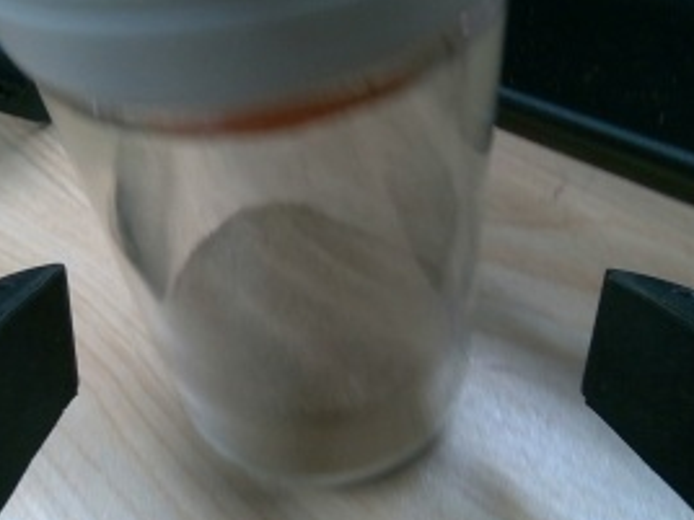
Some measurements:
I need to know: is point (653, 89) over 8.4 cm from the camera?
yes
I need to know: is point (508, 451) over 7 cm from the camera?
yes
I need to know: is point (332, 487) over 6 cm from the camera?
yes
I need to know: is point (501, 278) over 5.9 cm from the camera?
yes
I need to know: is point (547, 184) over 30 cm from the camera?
no
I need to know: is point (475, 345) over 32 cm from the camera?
no
